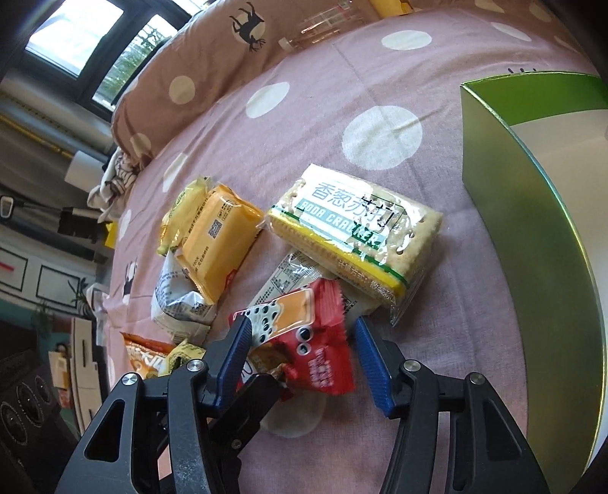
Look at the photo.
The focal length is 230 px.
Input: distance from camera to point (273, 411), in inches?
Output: 5.3
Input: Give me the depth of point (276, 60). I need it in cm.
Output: 32.5
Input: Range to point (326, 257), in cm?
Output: 12.9
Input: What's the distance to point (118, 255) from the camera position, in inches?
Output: 15.1
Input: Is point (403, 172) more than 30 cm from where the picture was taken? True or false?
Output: False
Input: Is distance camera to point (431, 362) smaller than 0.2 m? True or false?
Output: True
